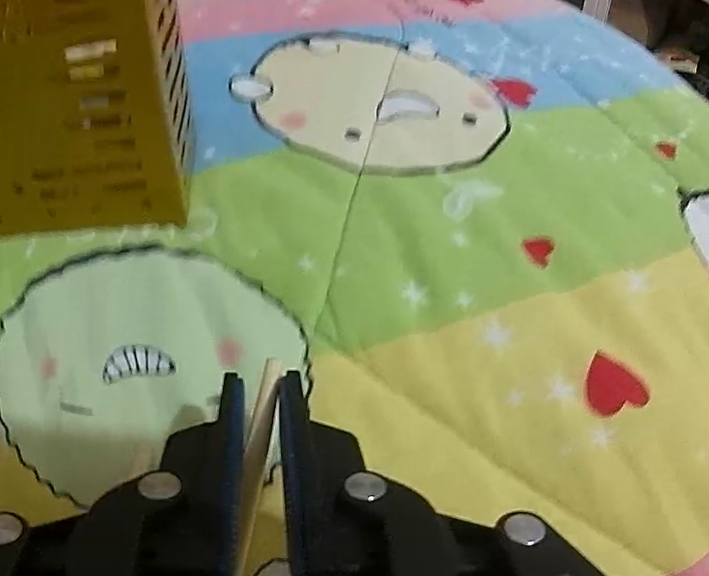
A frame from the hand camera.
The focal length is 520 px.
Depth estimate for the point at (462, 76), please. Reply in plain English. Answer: 28.9 centimeters from the camera.
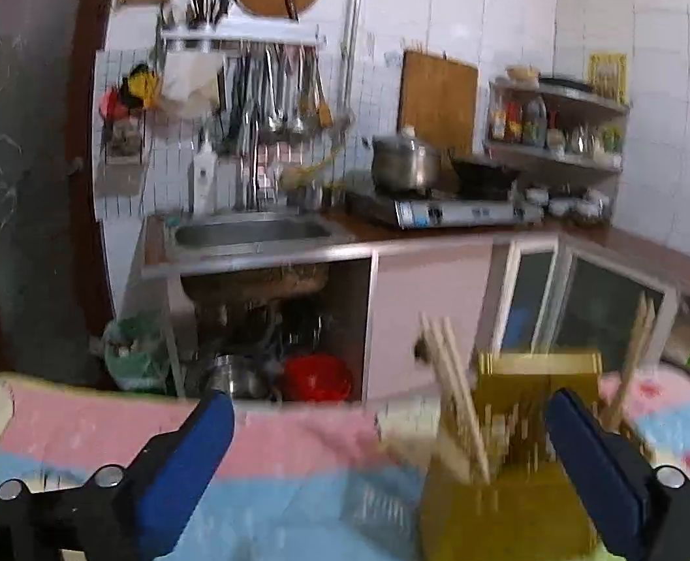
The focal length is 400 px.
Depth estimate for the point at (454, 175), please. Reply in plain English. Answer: 160.3 centimeters from the camera.
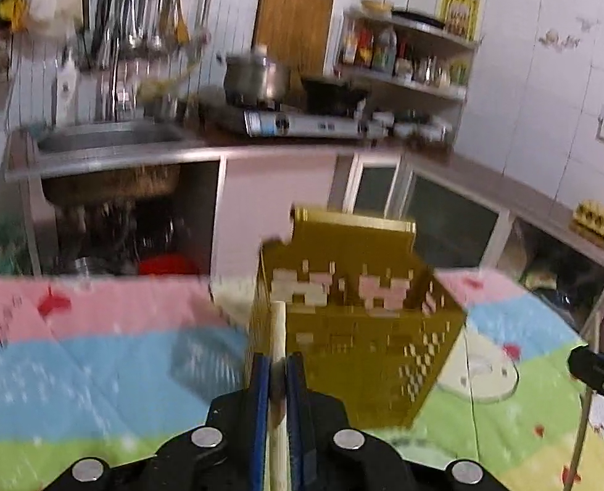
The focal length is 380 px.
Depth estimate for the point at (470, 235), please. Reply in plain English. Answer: 147.1 centimeters from the camera.
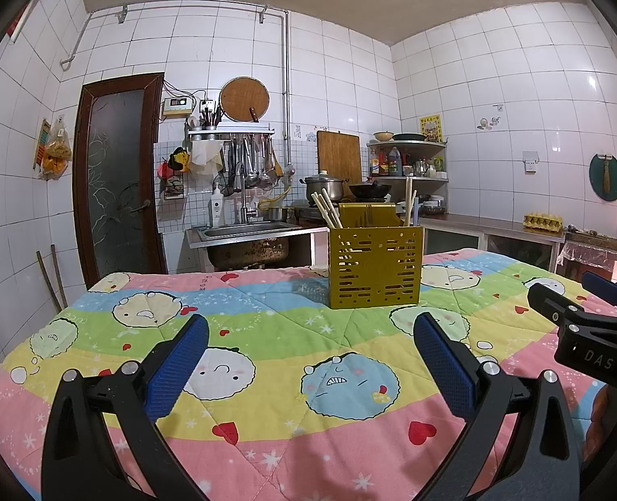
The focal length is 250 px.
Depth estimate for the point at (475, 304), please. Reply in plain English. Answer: 33.1 centimeters from the camera.
